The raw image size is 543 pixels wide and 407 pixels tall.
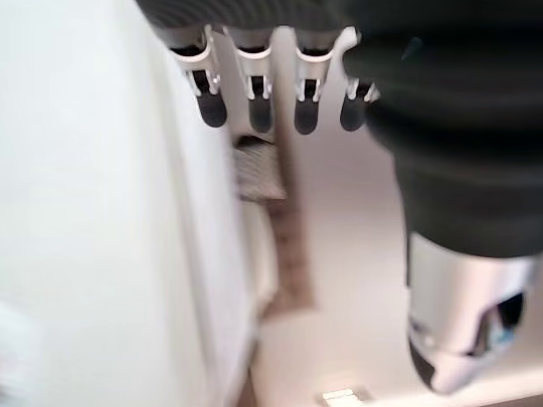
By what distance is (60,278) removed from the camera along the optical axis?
511mm

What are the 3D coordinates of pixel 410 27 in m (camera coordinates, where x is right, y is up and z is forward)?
(0.024, 0.030, 0.054)

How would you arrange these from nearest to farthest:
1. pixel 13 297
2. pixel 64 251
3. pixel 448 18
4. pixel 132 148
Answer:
pixel 448 18, pixel 13 297, pixel 64 251, pixel 132 148

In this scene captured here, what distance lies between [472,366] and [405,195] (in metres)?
0.081

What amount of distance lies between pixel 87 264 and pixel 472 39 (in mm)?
645

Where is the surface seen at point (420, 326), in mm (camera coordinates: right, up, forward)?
(49, -40, 98)

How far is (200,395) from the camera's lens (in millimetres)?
944

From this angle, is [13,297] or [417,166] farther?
[13,297]

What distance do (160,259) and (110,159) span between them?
276 millimetres

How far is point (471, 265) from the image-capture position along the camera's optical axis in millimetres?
69

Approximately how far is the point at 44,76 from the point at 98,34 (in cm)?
24.0

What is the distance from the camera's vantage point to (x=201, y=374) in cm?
96.8

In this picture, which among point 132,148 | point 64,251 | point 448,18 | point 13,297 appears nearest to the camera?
point 448,18

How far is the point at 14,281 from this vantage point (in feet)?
1.438

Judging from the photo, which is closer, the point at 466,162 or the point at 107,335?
the point at 466,162

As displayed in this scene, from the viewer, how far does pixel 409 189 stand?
7.2 cm

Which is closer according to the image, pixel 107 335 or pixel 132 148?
pixel 107 335

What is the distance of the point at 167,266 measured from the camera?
2.854ft

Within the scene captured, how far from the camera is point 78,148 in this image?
62.3cm

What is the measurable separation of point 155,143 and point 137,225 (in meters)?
0.273

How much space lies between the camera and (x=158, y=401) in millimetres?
710

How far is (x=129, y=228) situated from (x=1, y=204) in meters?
0.295

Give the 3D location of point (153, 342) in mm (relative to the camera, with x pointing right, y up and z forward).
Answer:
(-269, -320, 733)
